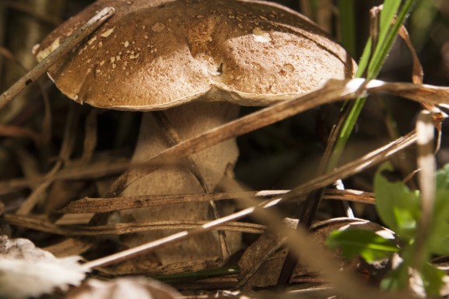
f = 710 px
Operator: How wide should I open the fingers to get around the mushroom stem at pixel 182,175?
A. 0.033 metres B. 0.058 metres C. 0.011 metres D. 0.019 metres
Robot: A
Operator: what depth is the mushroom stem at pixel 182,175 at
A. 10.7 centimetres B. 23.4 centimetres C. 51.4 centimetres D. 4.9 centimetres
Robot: B
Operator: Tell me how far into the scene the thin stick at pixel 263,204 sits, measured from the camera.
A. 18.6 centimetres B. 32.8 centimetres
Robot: A
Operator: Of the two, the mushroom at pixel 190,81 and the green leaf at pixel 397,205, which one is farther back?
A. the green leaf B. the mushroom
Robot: B
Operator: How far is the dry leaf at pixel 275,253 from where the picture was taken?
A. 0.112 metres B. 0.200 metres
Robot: B
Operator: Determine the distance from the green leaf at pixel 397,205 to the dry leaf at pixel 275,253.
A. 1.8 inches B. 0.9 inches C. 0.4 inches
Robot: A
